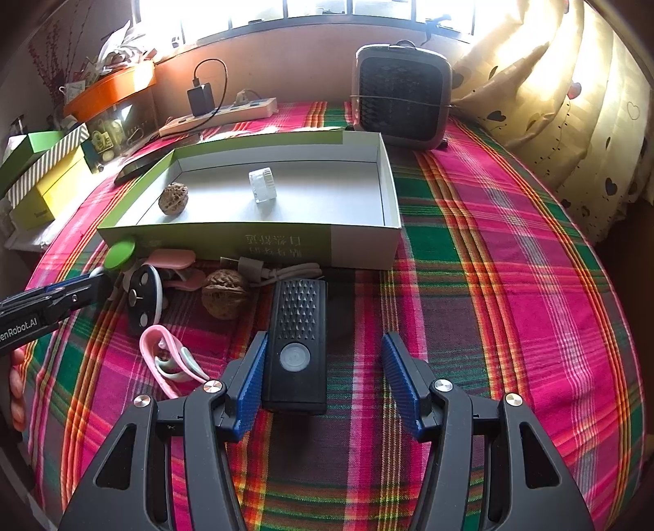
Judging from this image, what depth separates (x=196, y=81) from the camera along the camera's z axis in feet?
1.135

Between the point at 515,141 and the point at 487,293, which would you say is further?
the point at 515,141

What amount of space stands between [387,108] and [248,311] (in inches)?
10.21

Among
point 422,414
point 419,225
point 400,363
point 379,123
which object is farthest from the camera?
point 379,123

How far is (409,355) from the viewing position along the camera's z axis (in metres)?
0.093

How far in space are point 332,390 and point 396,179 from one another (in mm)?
199

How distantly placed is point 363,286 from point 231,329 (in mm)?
81

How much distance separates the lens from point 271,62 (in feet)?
1.355

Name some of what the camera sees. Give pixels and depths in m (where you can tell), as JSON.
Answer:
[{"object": "pink clip", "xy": [175, 259], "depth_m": 0.138}, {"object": "cable", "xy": [282, 270]}, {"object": "small heater", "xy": [403, 98], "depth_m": 0.222}, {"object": "walnut", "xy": [173, 198], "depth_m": 0.189}, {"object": "clear cap", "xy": [262, 186]}]

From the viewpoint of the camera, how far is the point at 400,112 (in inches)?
9.24

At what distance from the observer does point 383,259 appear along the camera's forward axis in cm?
14.6

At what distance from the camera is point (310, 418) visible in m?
0.104

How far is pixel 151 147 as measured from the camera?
15.09 inches

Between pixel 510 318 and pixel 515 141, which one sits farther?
pixel 515 141

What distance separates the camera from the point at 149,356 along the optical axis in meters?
0.107

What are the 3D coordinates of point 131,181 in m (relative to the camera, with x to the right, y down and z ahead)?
(-0.291, -0.139, 0.277)

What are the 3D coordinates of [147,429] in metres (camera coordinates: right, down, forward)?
(-0.052, 0.046, 0.049)

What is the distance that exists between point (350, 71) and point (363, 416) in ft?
1.971
